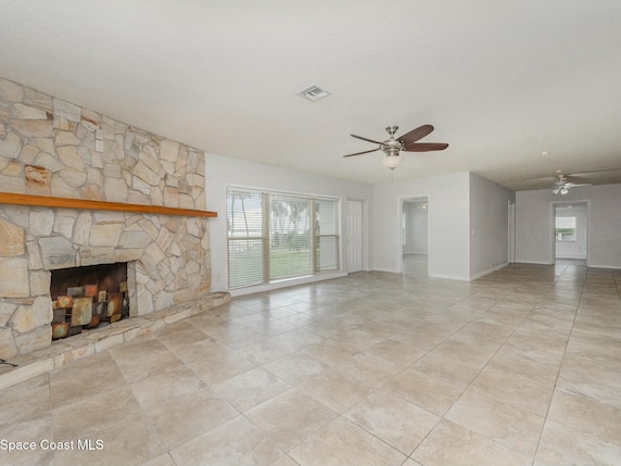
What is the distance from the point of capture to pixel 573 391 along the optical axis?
2.13 metres

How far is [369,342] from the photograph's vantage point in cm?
300

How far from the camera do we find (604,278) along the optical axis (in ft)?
22.3

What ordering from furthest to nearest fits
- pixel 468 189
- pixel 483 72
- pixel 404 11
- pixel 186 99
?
pixel 468 189
pixel 186 99
pixel 483 72
pixel 404 11

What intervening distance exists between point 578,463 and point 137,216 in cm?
435

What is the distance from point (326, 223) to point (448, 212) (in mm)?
2878

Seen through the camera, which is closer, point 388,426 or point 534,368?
point 388,426

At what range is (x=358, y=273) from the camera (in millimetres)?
7657

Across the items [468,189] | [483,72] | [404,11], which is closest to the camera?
[404,11]

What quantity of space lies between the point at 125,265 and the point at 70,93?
1.99m

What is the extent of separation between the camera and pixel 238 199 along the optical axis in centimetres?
520

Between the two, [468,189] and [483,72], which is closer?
[483,72]

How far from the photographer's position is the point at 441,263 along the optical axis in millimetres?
6866

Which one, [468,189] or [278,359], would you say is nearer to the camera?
[278,359]

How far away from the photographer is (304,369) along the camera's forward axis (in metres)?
2.43

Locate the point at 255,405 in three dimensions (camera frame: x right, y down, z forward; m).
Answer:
(-0.38, 1.20, 1.94)

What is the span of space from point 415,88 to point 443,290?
13.5 feet

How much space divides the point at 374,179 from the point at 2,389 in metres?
7.01

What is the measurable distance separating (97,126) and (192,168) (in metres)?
1.41

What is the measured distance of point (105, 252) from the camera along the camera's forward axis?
124 inches

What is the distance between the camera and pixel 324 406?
75.9 inches

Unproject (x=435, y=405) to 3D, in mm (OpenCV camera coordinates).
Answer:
(858, 1185, 1949)

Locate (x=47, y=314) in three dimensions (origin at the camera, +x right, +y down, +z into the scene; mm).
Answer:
(-2556, 791, 2647)
